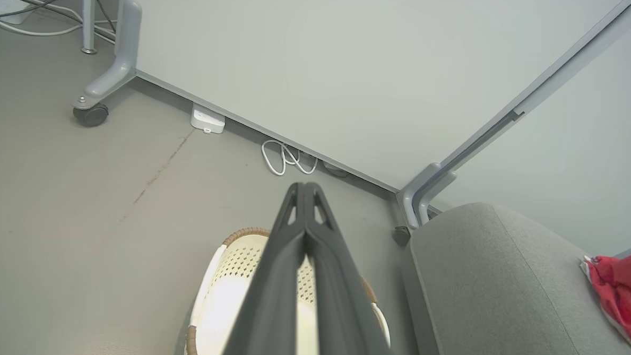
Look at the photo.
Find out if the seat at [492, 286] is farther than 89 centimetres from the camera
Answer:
no
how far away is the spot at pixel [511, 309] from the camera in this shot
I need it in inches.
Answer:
17.1 inches
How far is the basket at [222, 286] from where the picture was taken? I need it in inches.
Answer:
19.2 inches
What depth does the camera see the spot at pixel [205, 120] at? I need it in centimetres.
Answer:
74.5 centimetres
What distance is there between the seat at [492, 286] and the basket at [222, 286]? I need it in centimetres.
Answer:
50.5 centimetres
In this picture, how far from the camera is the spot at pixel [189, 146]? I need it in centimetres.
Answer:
68.6 centimetres
